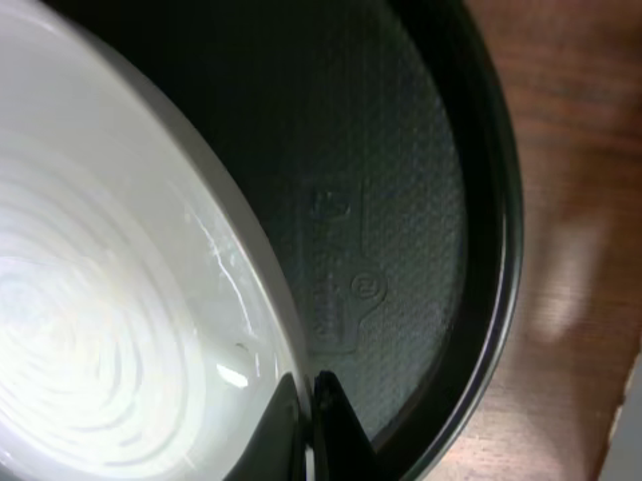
[request] The spot at (107, 253) — depth?
[1] 0.206 m [2] 0.121 m [3] 0.350 m
[reply] [2] 0.121 m
[request] Tell me the distance from the viewpoint to the spot at (605, 82).
[1] 0.104 m [2] 0.034 m [3] 0.181 m [4] 0.060 m
[reply] [3] 0.181 m
[request] I'm trying to figure out if the spot at (575, 245) or the spot at (137, 297) is closer to the camera. Which?
[1] the spot at (137, 297) [2] the spot at (575, 245)
[reply] [1] the spot at (137, 297)
[request] I want to know how far the spot at (95, 170) is from the spot at (605, 82).
[1] 0.417 m [2] 0.195 m
[reply] [2] 0.195 m
[request] how far apart the spot at (91, 243) and the spot at (177, 460)
[1] 0.699 m [2] 0.071 m [3] 0.325 m [4] 0.152 m
[reply] [2] 0.071 m
